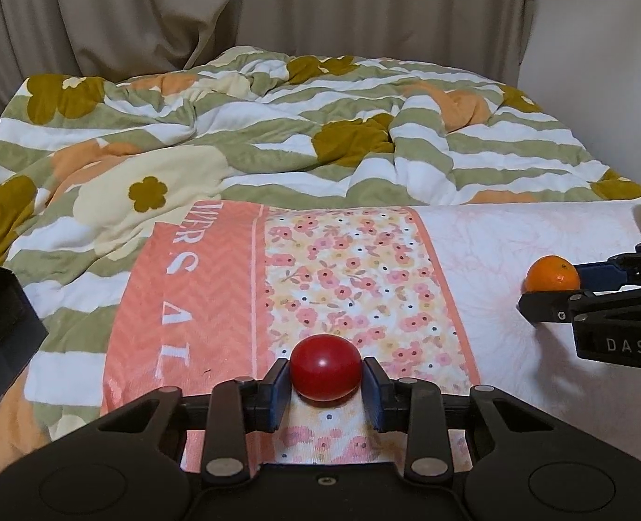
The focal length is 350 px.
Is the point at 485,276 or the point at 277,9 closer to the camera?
the point at 485,276

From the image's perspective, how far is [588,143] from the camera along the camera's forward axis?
0.845 meters

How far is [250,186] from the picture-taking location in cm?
55.2

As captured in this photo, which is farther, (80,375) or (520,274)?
(80,375)

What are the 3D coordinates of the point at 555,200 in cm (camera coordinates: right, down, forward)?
(40.5, -11.3, 49.6)

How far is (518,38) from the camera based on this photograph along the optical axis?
3.234 feet

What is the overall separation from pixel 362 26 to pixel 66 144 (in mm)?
1046

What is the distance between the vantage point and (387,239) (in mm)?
226

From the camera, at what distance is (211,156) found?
22.19 inches

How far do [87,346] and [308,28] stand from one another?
121.7cm

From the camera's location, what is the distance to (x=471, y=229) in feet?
0.776

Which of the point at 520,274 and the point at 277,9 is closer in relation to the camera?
the point at 520,274

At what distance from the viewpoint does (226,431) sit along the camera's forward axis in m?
0.074

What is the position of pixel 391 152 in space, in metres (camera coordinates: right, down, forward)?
(0.120, -0.188, 0.572)

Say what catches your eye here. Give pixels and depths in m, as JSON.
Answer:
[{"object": "red tomato", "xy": [326, 367], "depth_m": 0.140}, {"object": "floral cloth", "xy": [351, 262], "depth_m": 0.212}]

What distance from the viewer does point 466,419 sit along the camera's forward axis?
92 mm

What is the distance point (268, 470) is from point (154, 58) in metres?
1.270

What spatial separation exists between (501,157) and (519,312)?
2.009 ft
